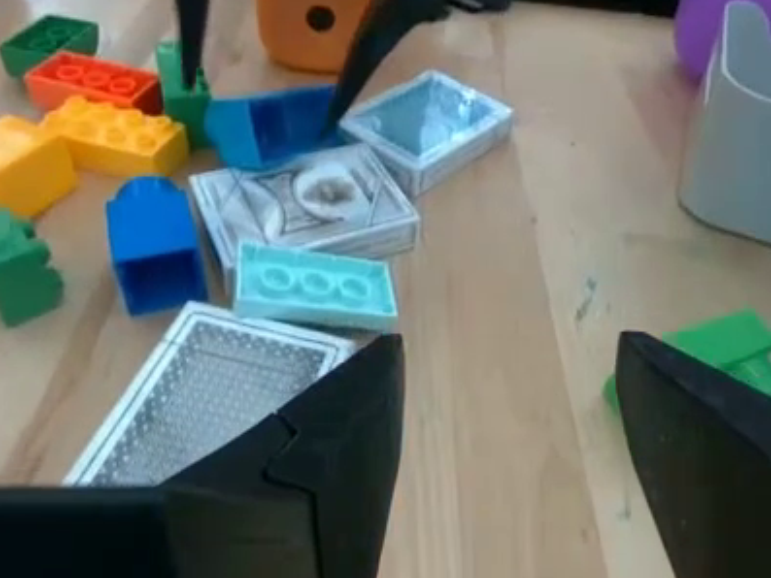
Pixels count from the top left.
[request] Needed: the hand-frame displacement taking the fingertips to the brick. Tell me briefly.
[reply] That's 10.1 cm left, 0.5 cm up and 20.6 cm forward.
